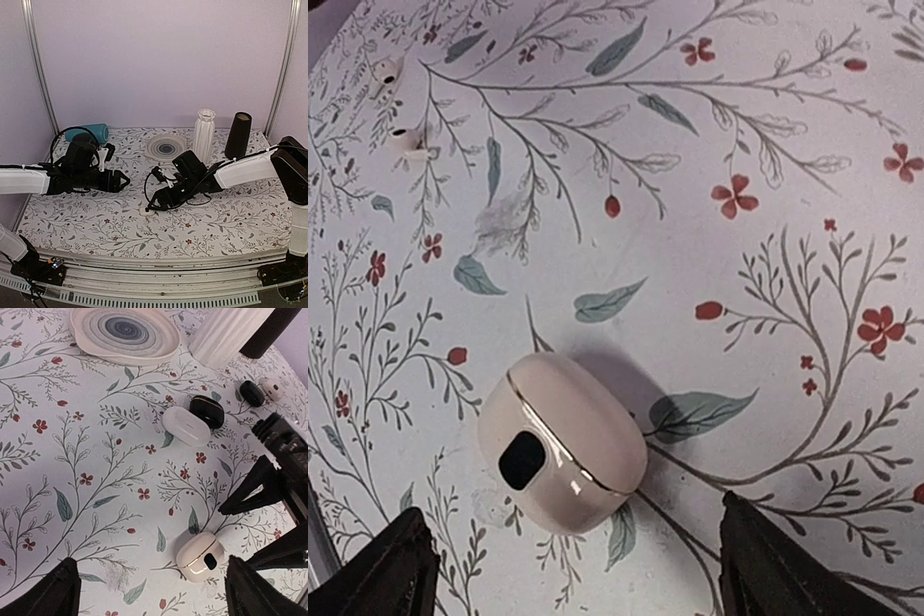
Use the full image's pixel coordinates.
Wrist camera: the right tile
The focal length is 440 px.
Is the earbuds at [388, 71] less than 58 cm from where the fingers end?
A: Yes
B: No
A: Yes
